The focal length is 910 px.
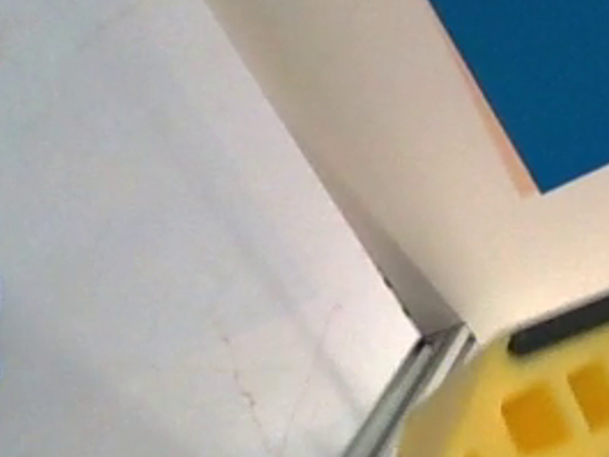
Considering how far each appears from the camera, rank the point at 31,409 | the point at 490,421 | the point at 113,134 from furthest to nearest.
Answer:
the point at 113,134
the point at 31,409
the point at 490,421

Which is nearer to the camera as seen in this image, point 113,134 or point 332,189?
point 113,134

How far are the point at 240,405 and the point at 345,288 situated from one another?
15.4cm

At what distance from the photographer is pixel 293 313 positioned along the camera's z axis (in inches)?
24.83

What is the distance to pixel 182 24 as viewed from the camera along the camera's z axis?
0.662 metres

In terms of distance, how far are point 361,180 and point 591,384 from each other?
62.7 cm

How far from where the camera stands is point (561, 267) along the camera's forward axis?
0.728m

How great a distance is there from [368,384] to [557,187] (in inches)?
8.48

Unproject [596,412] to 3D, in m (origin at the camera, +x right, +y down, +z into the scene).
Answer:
(0.051, 0.032, 0.154)

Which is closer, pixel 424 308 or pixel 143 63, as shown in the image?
pixel 143 63

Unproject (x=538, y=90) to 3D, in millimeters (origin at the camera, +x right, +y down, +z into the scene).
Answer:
(180, -106, 675)

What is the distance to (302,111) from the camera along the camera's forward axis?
0.776 metres

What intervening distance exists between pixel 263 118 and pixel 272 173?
4.6 cm

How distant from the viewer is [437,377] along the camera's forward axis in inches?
28.35

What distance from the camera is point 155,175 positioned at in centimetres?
58.3

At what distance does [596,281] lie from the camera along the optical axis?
71.8 centimetres

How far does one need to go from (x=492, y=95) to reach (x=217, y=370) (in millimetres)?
305

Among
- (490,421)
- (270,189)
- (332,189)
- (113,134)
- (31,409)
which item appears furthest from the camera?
(332,189)

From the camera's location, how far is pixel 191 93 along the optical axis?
639mm

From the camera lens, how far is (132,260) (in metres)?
0.544

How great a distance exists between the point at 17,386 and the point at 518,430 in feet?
1.165

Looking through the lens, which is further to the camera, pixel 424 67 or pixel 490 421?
pixel 424 67

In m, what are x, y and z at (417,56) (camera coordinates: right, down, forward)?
(0.090, -0.136, 0.709)
